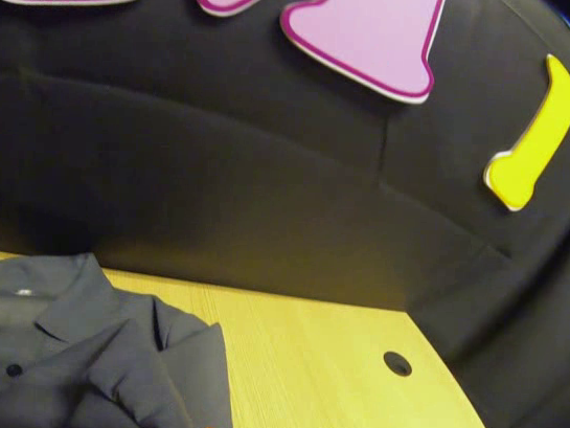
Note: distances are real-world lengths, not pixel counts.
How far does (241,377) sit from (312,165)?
0.246 meters

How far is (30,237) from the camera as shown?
0.281 m

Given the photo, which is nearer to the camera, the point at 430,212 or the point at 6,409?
the point at 6,409

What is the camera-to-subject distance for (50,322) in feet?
0.776

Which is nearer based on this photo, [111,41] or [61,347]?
[111,41]

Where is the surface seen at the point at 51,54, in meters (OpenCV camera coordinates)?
(-0.151, -0.148, 0.179)

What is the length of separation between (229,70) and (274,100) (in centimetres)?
4.6

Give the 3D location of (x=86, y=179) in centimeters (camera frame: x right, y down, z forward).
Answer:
(-17.1, -4.3, 25.9)

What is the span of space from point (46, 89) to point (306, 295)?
1.399 feet

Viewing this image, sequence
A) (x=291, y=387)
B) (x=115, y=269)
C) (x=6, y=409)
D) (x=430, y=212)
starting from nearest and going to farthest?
1. (x=6, y=409)
2. (x=291, y=387)
3. (x=115, y=269)
4. (x=430, y=212)

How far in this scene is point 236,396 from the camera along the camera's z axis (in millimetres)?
275

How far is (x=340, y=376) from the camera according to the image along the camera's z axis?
366 millimetres

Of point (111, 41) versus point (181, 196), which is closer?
point (111, 41)

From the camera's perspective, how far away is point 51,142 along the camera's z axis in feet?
0.736

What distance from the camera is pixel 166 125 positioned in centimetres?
25.1

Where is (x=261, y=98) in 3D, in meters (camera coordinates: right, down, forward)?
(-0.012, -0.106, 0.260)

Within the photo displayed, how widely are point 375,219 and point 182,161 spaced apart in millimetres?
227

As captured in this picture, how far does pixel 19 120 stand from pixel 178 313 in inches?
10.81

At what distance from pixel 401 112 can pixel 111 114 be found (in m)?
0.252

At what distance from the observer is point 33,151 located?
0.729ft

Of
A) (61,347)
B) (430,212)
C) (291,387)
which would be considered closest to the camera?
(61,347)

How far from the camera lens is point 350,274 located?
456mm

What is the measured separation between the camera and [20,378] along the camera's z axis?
16.1 centimetres
